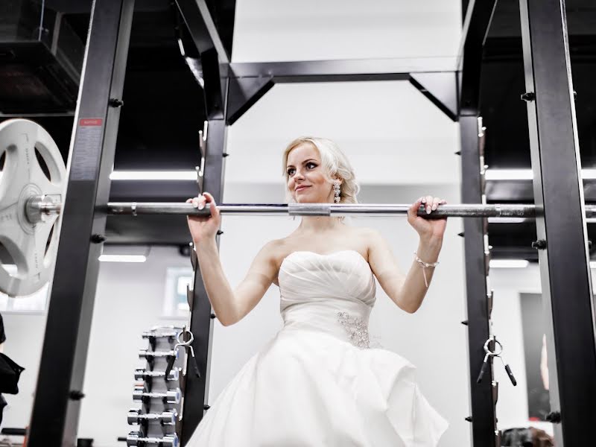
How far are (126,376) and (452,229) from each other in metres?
9.59

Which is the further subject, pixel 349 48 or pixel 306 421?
pixel 349 48

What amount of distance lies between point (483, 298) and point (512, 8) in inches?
91.3

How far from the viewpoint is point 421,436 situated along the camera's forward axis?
5.13ft

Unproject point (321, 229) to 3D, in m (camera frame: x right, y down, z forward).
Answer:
(0.10, 0.03, 2.35)

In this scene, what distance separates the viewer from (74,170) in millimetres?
1527

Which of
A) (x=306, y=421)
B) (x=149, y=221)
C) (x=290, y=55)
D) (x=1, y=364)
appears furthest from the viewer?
(x=149, y=221)

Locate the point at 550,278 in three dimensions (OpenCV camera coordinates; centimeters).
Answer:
(64, 14, 134)

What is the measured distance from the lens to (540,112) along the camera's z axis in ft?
4.78

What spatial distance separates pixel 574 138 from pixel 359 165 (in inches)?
72.5

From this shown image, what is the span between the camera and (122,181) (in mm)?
7921

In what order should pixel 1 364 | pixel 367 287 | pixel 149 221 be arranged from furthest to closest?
pixel 149 221 → pixel 1 364 → pixel 367 287

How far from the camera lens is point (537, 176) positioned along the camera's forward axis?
145cm

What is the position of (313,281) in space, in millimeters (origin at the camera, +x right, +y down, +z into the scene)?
(59, 229, 2060)

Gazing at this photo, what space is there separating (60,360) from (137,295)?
10.5m

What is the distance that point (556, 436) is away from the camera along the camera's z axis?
1.29m

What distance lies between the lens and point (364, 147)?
326cm

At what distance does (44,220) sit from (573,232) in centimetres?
154

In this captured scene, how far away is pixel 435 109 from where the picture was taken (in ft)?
10.8

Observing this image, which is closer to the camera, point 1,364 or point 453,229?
point 453,229

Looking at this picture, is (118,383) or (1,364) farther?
(118,383)

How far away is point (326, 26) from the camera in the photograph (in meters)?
3.42

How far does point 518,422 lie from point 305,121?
700 centimetres
